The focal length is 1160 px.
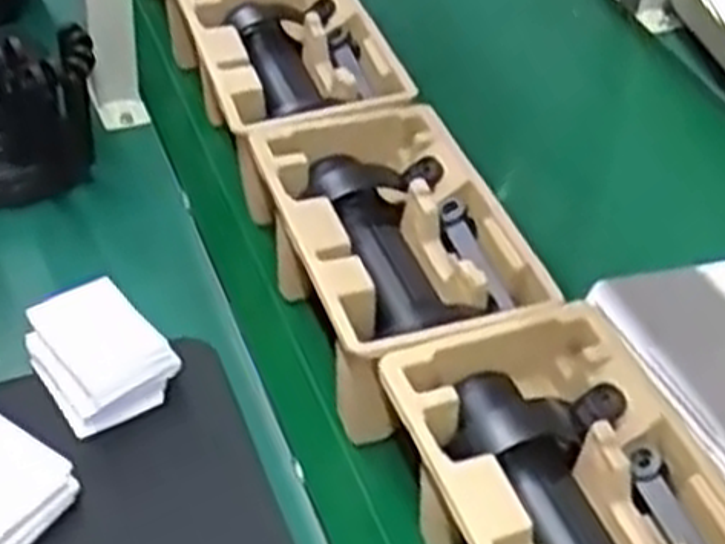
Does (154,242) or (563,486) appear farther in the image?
(154,242)

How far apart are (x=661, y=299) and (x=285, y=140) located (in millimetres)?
284

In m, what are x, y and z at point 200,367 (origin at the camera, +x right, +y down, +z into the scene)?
(-0.111, 0.065, 0.796)

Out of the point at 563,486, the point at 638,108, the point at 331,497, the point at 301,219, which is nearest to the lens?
the point at 563,486

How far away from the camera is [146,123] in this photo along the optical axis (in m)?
1.015

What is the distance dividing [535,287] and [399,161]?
0.166m

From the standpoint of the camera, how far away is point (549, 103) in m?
1.550

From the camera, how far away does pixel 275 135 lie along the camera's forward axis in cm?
84.4

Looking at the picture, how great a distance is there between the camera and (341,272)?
0.751 meters

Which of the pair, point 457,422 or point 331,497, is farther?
point 331,497

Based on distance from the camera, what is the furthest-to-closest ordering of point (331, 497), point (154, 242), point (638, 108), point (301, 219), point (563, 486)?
1. point (638, 108)
2. point (154, 242)
3. point (331, 497)
4. point (301, 219)
5. point (563, 486)

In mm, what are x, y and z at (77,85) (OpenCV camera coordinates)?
(-217, -142, 868)

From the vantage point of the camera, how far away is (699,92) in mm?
1310

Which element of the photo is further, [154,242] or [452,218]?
[154,242]

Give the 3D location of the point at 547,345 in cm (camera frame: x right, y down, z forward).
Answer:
(11.4, 4.5, 72.8)

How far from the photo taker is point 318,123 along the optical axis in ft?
2.794

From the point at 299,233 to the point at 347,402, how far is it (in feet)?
0.383

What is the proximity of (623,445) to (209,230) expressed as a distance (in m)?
0.495

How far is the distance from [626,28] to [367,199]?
651 mm

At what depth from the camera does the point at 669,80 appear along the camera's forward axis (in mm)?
1338

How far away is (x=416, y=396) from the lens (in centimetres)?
67.6

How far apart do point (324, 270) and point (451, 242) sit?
4.20 inches

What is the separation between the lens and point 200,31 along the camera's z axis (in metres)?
0.962
